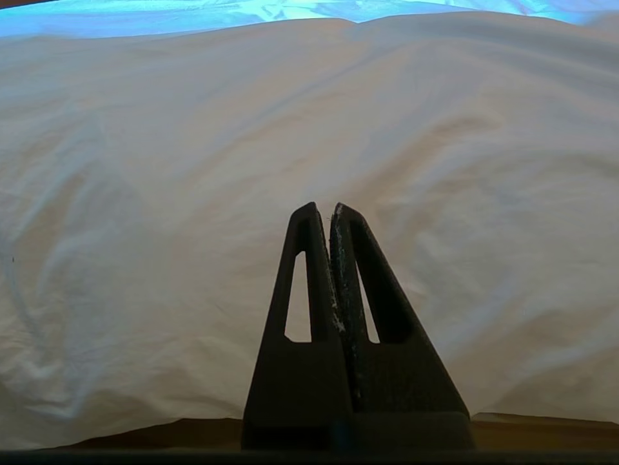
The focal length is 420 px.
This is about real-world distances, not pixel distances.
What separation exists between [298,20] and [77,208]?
34.2 centimetres

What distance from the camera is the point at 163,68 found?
1.384 feet

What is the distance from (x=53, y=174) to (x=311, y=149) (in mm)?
217

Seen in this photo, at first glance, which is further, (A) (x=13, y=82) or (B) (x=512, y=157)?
(A) (x=13, y=82)

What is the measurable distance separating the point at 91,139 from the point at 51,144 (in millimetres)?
38

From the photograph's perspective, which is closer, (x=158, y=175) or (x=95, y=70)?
(x=158, y=175)

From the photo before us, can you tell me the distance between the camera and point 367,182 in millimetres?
327

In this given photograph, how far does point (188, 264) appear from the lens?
0.314m

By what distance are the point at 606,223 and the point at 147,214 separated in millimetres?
329

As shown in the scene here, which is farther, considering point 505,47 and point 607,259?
point 505,47

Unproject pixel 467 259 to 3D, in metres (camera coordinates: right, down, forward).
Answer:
(0.116, 0.020, 0.307)

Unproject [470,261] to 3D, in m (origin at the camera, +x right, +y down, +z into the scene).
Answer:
(0.117, 0.021, 0.306)

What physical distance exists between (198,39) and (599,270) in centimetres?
44.4

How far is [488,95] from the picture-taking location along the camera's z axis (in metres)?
0.363

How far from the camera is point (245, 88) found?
390 mm

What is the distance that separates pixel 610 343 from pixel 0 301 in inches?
19.00

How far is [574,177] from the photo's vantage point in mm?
306

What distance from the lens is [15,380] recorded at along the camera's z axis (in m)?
0.360

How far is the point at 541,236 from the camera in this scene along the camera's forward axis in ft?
0.969

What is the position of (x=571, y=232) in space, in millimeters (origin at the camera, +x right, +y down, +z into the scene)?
(180, 0, 290)

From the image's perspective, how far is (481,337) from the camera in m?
0.309
